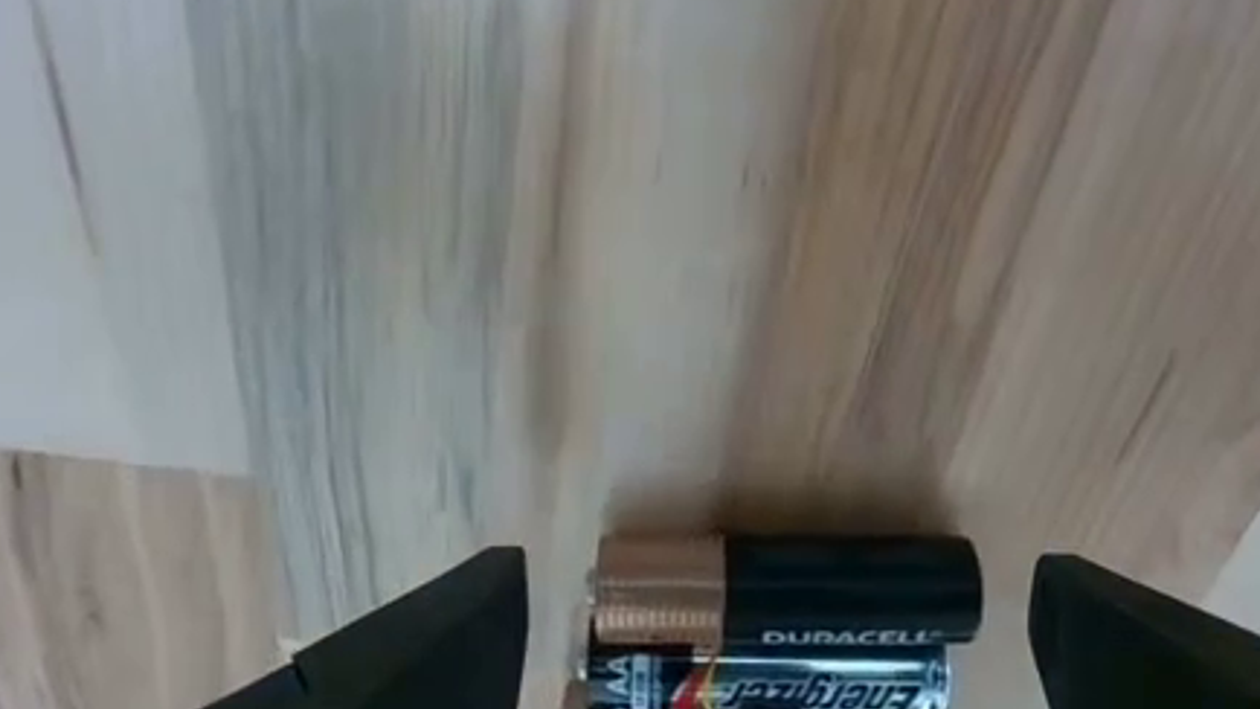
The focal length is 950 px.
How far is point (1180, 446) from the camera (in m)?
0.121
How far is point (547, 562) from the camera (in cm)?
12.9
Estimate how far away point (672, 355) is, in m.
0.111
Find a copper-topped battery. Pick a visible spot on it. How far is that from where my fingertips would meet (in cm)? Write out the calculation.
Where the fingertips would meet: pixel (787, 604), depth ≈ 11.0 cm
Copper-topped battery: pixel (654, 579), depth ≈ 11.7 cm
Ahead = object depth − fingertip depth = 11.7 − 11.0 = 0.7 cm
Right of the fingertips ≈ -1.6 cm
Down from the fingertips ≈ -0.2 cm
Distance = √(ahead² + right² + down²) = √(0.7² + (-1.6)² + (-0.2)²) = 1.8 cm
